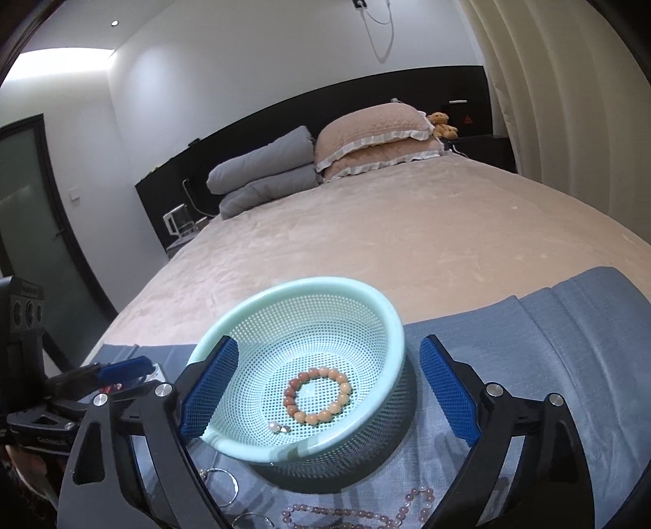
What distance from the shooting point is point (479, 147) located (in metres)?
1.155

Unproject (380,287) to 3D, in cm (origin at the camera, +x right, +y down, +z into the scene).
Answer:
(7.9, 2.3, 35.1)

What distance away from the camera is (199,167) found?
5.185 feet

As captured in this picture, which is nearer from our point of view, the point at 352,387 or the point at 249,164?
the point at 352,387

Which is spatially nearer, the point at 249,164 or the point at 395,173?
the point at 395,173

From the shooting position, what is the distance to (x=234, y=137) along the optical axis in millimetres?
1469

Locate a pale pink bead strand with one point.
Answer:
[357,512]

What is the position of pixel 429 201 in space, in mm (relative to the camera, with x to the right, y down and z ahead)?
(265, -177, 580)

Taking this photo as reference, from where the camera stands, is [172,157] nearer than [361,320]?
No

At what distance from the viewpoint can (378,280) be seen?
365 mm

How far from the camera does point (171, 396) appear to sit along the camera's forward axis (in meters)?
0.065

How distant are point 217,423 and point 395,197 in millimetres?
681

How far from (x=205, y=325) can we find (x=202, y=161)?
1.617 metres

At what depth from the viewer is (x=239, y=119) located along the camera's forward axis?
144.1cm

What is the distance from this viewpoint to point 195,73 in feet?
4.118

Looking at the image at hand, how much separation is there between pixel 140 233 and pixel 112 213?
33.9 cm

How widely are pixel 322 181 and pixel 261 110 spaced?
728 millimetres

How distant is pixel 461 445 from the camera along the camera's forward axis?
14.0cm
